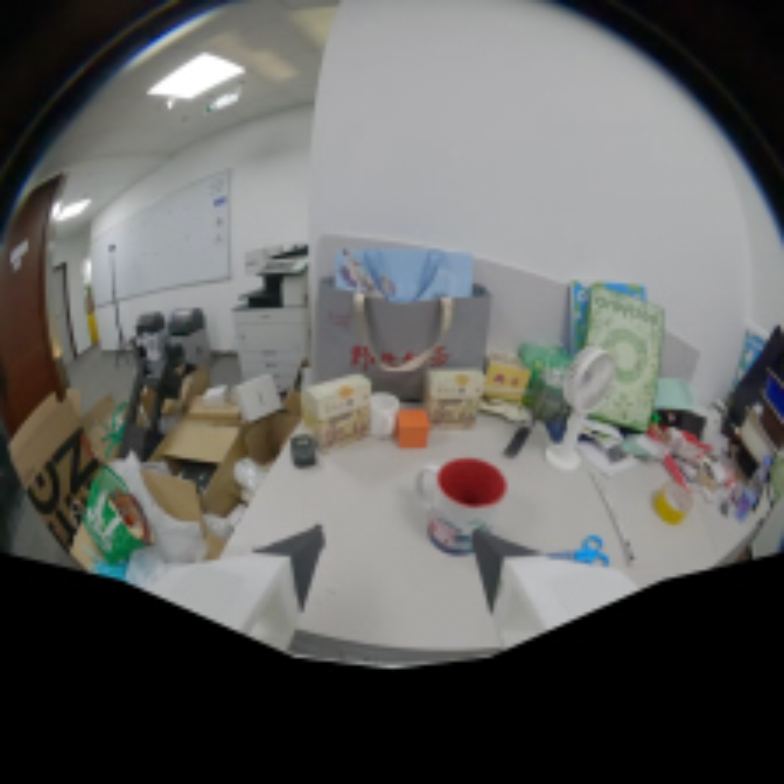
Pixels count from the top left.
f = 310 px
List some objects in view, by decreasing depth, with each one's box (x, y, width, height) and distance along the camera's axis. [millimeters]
white printer: [234, 245, 78, 147], 2018 mm
brown cardboard box: [186, 396, 56, 31], 1542 mm
brown cardboard box: [150, 416, 98, 102], 1382 mm
green plastic bag: [518, 343, 52, 63], 597 mm
white cup: [371, 392, 28, 46], 564 mm
gray tote bag: [315, 276, 175, 126], 539 mm
beige cardboard box: [424, 368, 59, 59], 537 mm
orange cube: [396, 410, 34, 38], 502 mm
beige cardboard box: [301, 374, 70, 78], 480 mm
white desk fan: [546, 346, 70, 123], 398 mm
red and white mug: [416, 458, 92, 98], 381 mm
blue scissors: [550, 536, 59, 31], 302 mm

